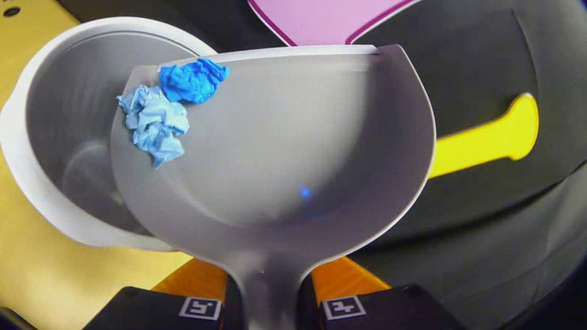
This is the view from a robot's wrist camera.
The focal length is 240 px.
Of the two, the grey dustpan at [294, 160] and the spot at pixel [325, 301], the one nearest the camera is the spot at pixel [325, 301].
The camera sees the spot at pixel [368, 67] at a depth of one hundred seventy-two millimetres.
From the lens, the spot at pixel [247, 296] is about eighty-nine millimetres away.
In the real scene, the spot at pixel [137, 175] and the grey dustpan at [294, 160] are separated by one hundred six millimetres, point to point.
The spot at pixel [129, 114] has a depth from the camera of one hundred thirty-six millimetres.
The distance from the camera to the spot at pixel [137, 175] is one hundred thirty millimetres.
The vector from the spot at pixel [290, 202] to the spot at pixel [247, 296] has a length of seventy-eight millimetres.
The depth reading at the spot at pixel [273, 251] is one hundred twenty-five millimetres.
